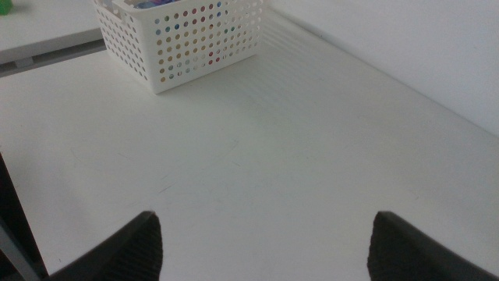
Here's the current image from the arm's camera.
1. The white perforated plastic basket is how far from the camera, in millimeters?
533
